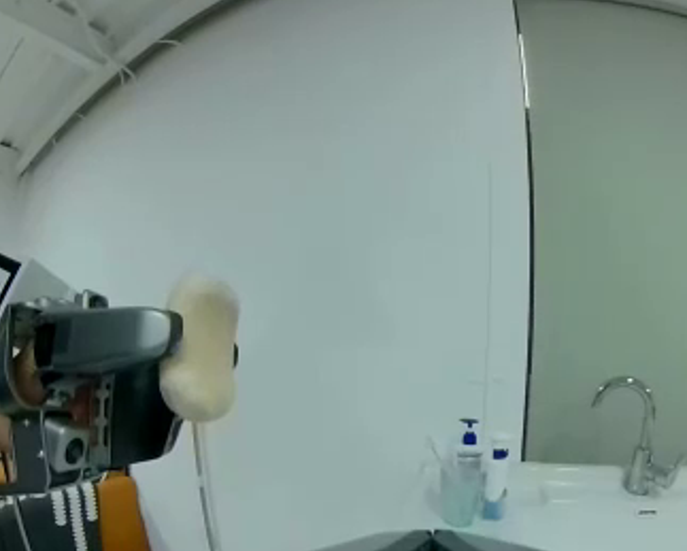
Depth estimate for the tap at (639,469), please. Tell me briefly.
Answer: Close to 38.6 centimetres.
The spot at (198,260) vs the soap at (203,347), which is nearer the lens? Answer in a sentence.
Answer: I'd say the soap at (203,347).
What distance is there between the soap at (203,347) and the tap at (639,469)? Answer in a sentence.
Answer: It's about 77.1 centimetres.
